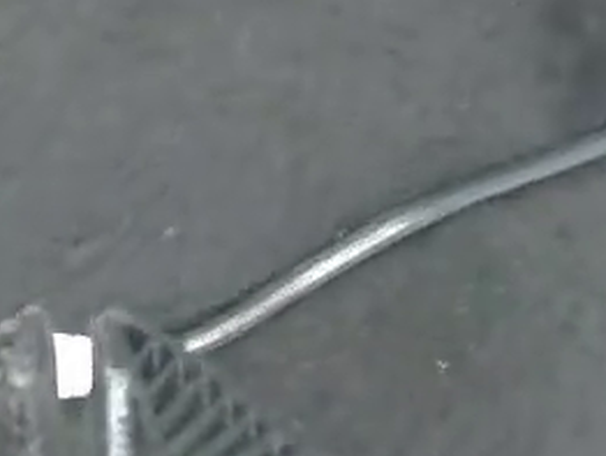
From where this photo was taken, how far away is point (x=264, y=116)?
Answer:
about 17.4cm
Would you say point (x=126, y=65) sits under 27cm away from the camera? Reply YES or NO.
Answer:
YES
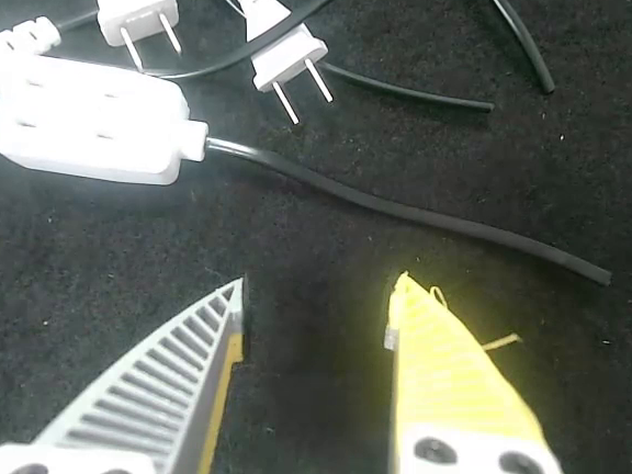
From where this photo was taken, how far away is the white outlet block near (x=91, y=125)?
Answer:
about 13.6cm
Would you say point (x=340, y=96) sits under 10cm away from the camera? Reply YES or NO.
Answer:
NO
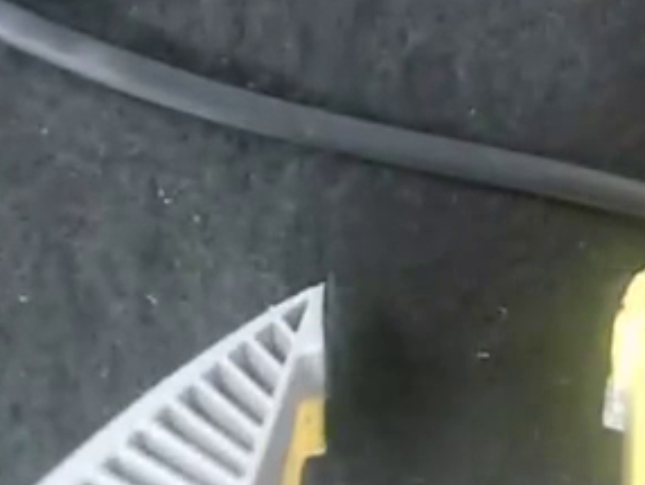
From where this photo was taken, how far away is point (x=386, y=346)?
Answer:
about 13.4cm
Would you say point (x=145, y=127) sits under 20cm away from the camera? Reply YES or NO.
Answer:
YES
